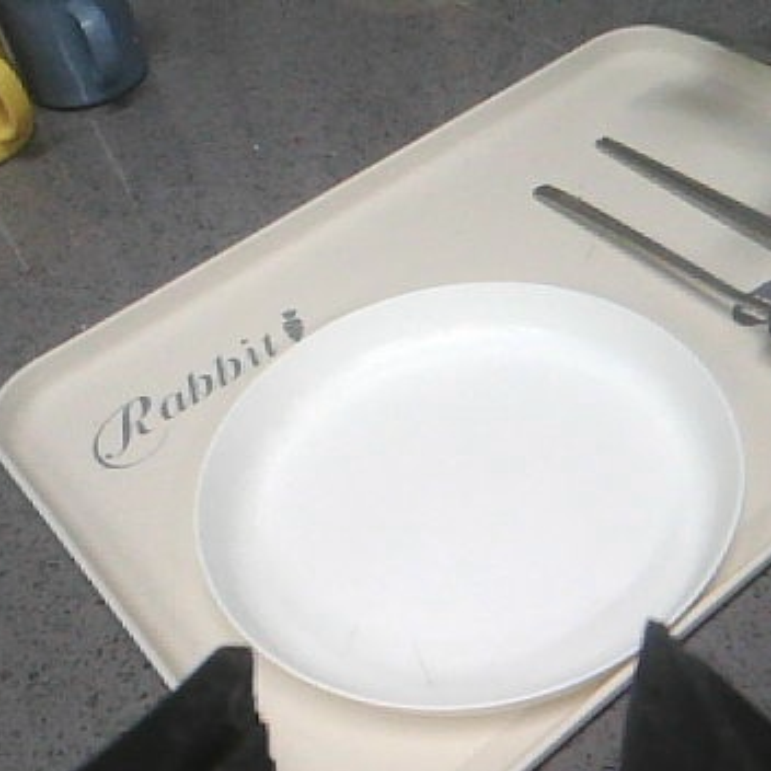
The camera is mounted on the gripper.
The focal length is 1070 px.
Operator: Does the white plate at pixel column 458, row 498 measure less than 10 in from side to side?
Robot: yes
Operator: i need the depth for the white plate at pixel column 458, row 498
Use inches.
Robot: 14.7 in
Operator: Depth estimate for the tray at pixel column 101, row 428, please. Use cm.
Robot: 42.3 cm
